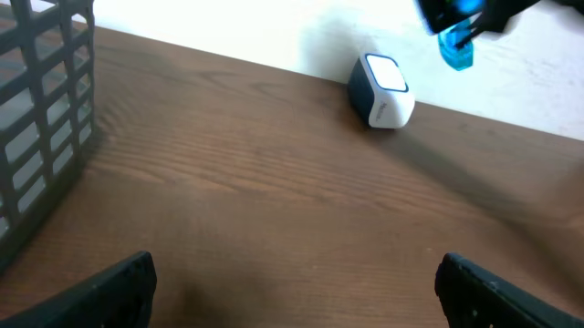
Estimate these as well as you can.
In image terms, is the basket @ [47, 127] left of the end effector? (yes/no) yes
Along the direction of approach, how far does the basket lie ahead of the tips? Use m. 0.11
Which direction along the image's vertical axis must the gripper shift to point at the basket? up
